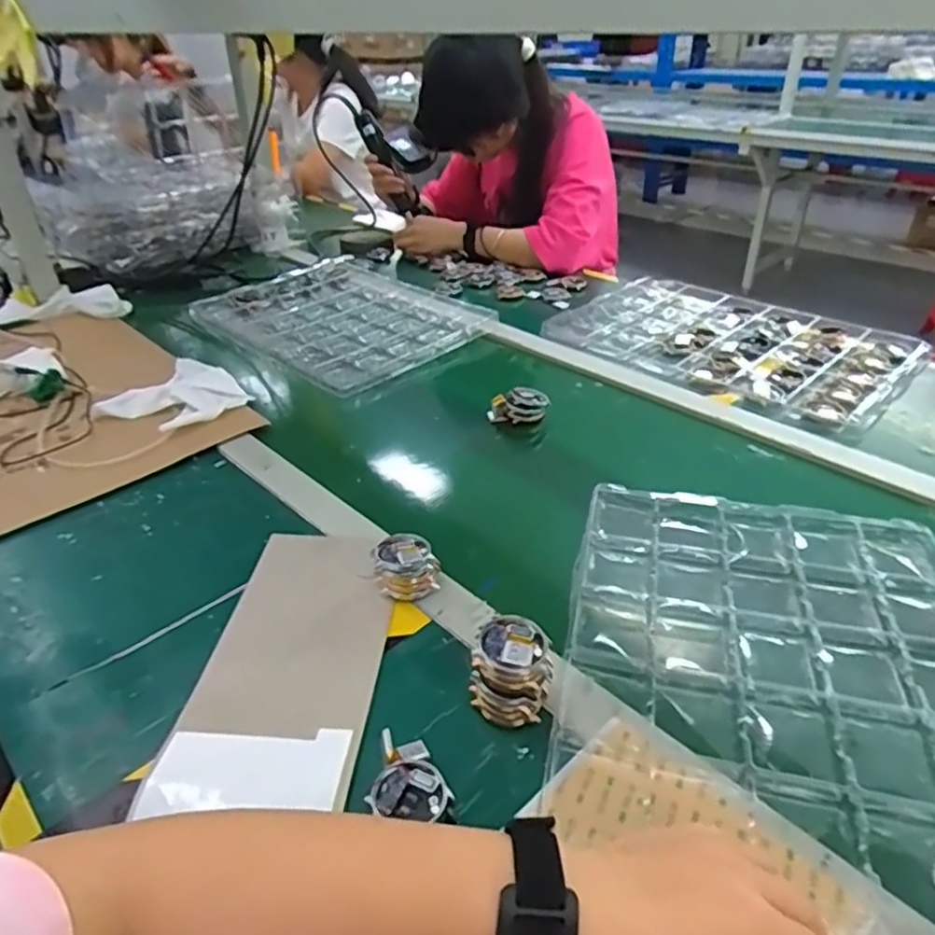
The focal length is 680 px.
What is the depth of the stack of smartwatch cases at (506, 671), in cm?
45.2
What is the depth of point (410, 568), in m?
0.540
